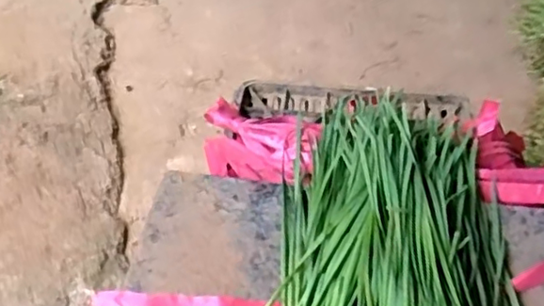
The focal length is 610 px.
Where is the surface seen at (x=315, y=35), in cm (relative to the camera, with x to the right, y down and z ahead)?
(9.9, -26.4, 141.5)

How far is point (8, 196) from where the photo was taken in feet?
3.243

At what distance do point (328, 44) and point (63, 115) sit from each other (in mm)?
591

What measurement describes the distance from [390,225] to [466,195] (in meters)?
0.135

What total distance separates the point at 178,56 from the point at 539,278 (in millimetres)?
966

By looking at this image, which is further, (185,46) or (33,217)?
(185,46)

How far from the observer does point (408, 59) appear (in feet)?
4.544

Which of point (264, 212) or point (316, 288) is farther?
point (264, 212)

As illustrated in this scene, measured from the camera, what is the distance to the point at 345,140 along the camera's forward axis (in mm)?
696

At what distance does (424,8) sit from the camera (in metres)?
1.525

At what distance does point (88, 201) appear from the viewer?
3.364ft

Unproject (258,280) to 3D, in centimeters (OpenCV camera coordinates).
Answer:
(-1.4, 12.7, 60.2)

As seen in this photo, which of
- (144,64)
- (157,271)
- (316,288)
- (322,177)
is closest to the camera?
(316,288)

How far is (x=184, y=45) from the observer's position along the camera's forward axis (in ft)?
4.583

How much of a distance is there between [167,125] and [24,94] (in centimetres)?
27.2

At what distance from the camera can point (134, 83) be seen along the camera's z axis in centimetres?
129.7

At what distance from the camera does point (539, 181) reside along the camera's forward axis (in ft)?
2.225

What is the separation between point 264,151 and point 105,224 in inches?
15.32

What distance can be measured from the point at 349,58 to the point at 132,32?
1.629ft

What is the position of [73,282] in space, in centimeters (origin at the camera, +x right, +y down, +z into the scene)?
(-29.9, 19.7, 91.1)

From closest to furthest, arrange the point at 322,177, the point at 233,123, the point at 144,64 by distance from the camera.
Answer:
the point at 322,177 → the point at 233,123 → the point at 144,64

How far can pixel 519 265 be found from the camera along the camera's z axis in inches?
24.02

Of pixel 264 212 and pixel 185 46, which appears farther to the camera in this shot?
pixel 185 46
